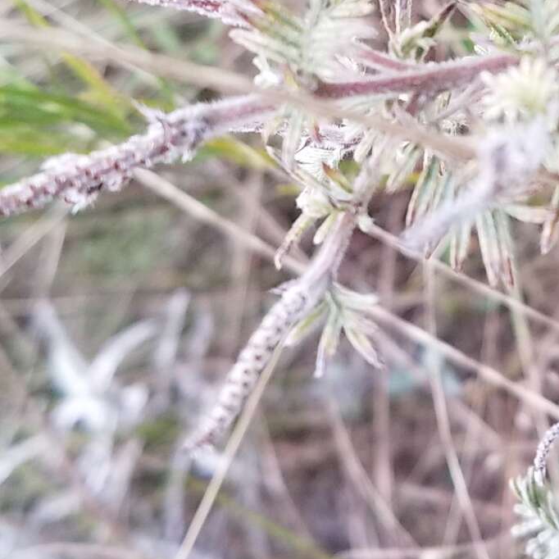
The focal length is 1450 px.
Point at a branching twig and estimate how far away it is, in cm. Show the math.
Location: (271, 334)
Opposite edges: (191, 452), (349, 219)
Size in the image = √((349 - 191)² + (452 - 219)²) = 282 px
Real size ≈ 3.0 cm
Depth = focal length × real size / size in the image = 1450 × 3.0 / 282 = 15.4 cm
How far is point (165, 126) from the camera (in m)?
0.155
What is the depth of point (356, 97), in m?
0.161
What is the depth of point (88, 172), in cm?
15.1
